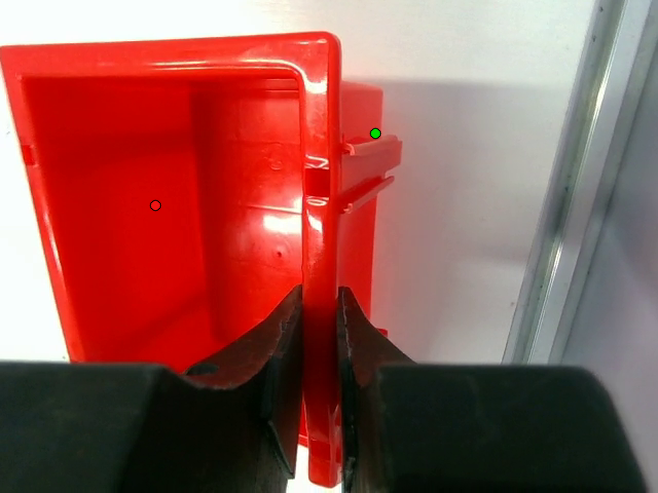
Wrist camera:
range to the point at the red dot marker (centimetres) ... 18.5
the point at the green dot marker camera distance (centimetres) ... 16.2
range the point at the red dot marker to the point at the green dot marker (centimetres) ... 10.5
